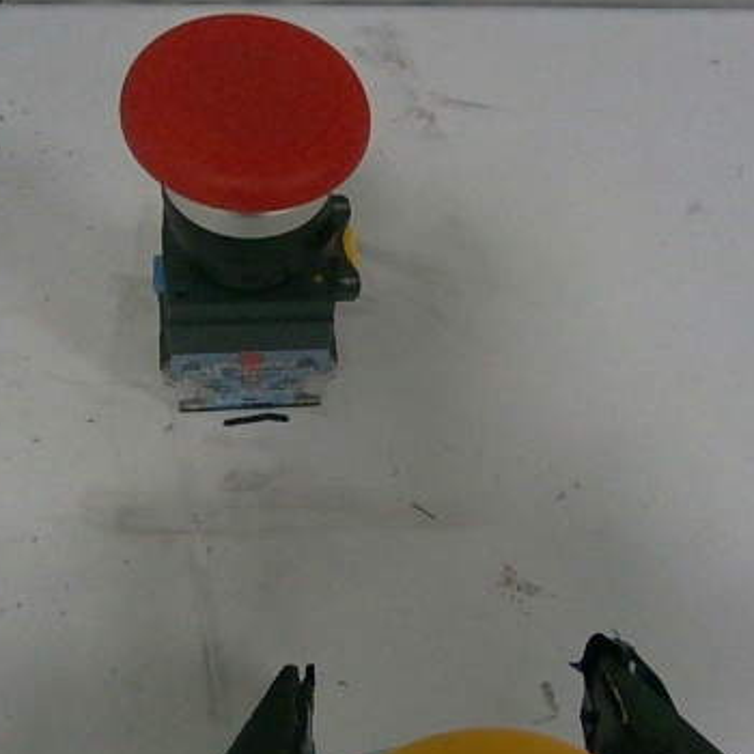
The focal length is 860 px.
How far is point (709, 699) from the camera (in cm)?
18.1
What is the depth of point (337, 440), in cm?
19.4
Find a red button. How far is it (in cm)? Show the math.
Position in the image: (242, 108)
Edge pixels: (121, 114), (369, 114)
Span in the image = 369 - 121 = 248 px
Actual span ≈ 3.8 cm
Depth = focal length * actual span / span in the image = 860 * 3.8 / 248 = 13.2 cm
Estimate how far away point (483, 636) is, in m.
0.180
